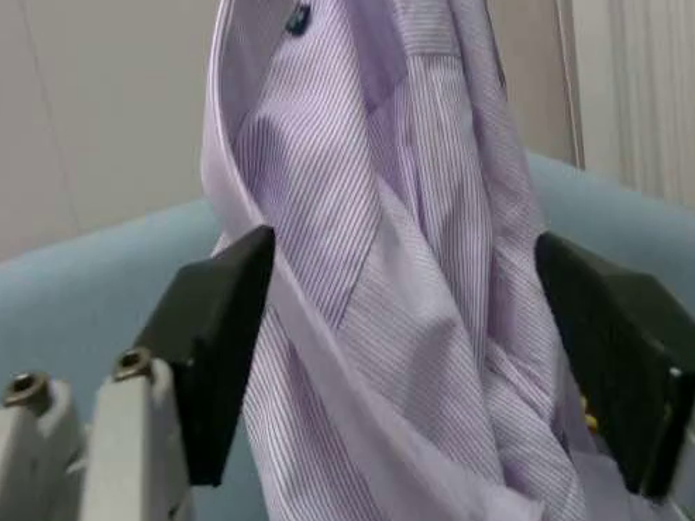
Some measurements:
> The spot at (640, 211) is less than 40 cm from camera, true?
No.
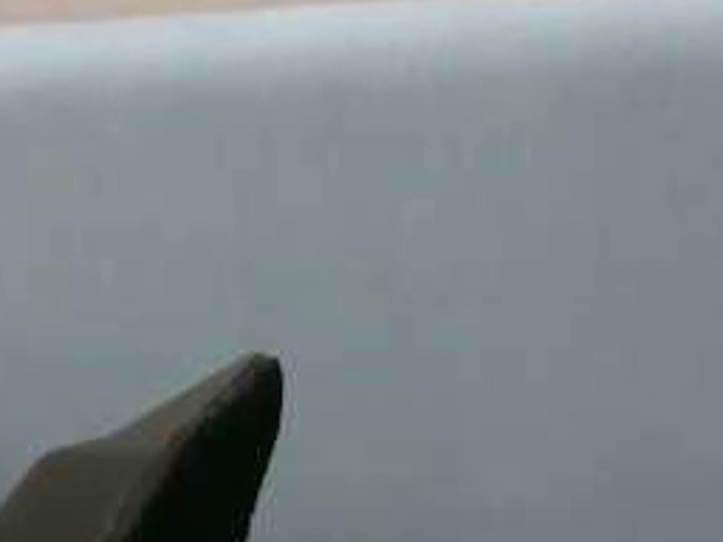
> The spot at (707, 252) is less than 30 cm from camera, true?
No.
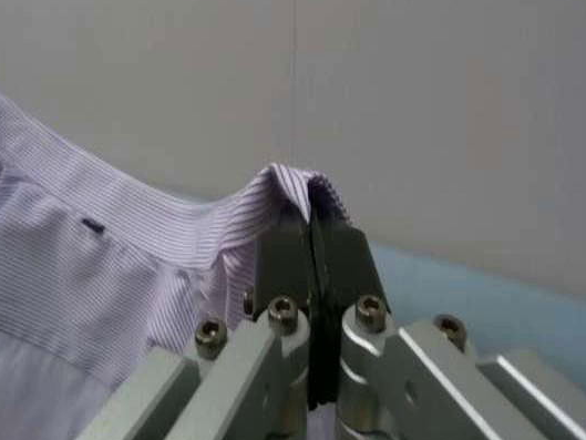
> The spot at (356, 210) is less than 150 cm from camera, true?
Yes.
